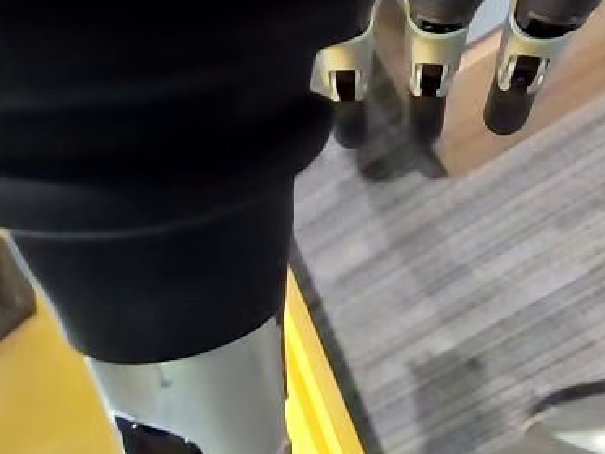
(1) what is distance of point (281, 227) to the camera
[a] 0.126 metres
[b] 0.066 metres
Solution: b
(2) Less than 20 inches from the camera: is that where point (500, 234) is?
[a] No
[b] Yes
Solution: a
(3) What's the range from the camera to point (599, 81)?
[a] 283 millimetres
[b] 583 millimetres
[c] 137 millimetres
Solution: b
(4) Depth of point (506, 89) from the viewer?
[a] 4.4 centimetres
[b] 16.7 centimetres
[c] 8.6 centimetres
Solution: b
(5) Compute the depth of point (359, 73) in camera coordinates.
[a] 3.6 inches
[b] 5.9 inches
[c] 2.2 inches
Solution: b
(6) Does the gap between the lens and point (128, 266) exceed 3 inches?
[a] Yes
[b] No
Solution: b
